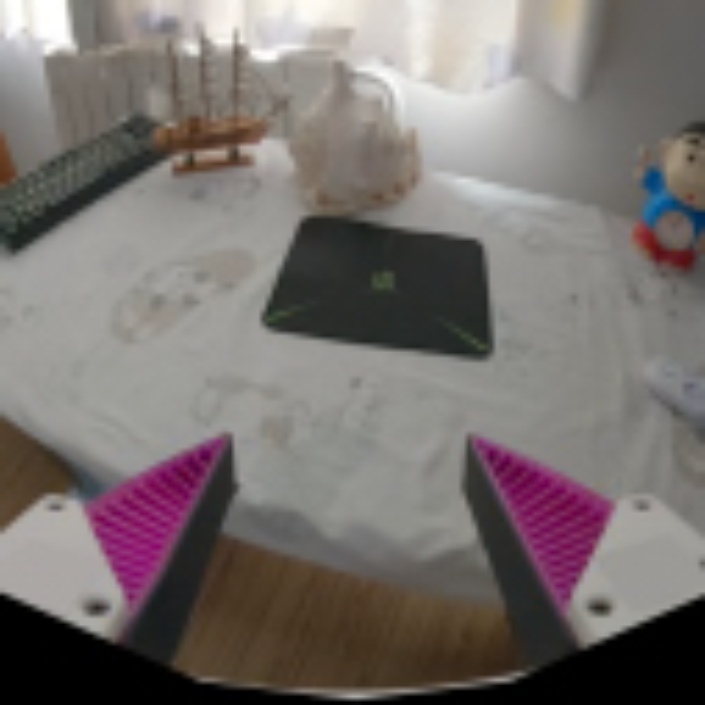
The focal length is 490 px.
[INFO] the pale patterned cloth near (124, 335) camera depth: 0.493 meters
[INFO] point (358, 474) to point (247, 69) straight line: 0.579 meters
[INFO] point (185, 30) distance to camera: 0.821 meters
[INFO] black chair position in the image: Not in the image
